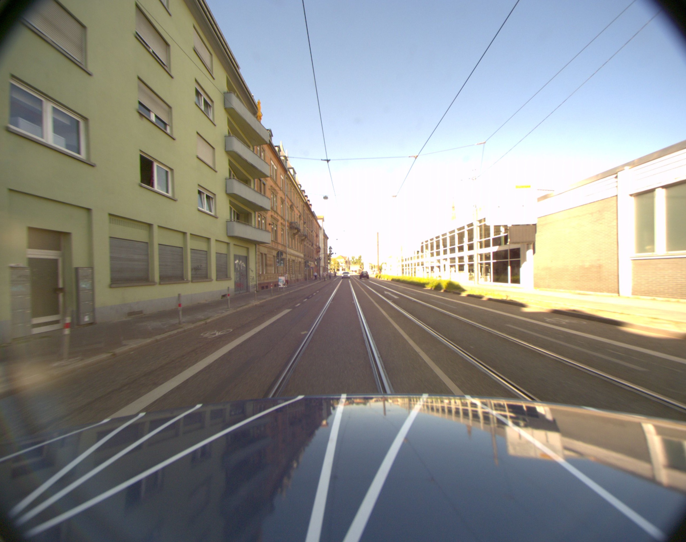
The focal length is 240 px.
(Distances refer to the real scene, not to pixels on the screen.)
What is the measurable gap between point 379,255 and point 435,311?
2340 inches

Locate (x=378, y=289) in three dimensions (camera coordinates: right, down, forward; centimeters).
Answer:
(299, 141, 2133)

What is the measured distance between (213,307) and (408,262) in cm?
4087

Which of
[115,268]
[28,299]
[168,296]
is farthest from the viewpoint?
[168,296]

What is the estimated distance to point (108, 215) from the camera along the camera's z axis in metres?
7.81

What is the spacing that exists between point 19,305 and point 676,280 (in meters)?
20.4

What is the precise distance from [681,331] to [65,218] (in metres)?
16.4

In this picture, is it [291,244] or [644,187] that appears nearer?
[644,187]

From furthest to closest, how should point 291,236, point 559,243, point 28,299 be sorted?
1. point 291,236
2. point 559,243
3. point 28,299

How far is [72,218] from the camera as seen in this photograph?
6892 millimetres

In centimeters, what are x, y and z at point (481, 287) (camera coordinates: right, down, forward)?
(1136, 112, 1993)

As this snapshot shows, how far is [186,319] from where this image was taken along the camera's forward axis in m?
8.82

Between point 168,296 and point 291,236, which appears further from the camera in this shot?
point 291,236

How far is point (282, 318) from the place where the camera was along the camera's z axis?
9.11m

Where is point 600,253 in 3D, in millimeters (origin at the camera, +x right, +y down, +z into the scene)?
(12447, -999, 11718)

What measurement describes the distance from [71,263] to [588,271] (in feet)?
68.9

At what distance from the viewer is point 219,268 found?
49.0 feet

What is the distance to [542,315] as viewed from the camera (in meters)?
8.55

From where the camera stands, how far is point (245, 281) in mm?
18465

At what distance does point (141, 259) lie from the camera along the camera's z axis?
9272 mm

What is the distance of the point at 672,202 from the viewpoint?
9.10 m

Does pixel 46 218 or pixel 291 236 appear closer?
pixel 46 218

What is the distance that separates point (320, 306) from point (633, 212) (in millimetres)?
14389
